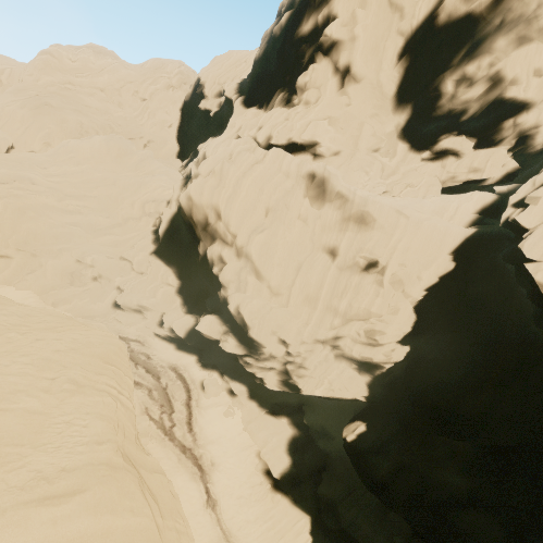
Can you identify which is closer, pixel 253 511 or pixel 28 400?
pixel 28 400

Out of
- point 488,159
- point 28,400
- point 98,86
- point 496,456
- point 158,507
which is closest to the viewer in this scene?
point 28,400

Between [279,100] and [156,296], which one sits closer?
[279,100]

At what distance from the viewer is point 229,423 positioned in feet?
84.0

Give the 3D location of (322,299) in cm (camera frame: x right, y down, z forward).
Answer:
(328, 176, 2252)

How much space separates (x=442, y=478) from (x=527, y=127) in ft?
88.5

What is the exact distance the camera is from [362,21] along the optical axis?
71.9ft

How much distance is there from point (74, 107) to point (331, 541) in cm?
4961

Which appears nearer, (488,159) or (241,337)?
(241,337)

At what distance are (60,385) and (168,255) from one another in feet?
62.5

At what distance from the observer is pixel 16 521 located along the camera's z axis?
8.48m

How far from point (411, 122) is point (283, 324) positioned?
20.1 metres

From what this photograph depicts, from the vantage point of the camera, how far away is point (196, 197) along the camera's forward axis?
24037 mm

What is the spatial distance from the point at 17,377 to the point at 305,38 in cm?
2630

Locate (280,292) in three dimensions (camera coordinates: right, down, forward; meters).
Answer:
(0.57, 1.33, 23.44)

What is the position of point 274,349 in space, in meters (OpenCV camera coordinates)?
(0.20, 5.02, 22.90)

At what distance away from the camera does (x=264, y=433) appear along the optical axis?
999 inches

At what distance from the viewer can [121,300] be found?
97.2 feet

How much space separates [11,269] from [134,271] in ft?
32.7

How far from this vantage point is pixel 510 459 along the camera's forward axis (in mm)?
15619

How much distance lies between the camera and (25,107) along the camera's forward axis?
38.6 metres

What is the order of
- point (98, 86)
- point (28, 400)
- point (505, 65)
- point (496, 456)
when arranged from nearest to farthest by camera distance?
point (28, 400) → point (496, 456) → point (505, 65) → point (98, 86)

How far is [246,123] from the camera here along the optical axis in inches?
1059
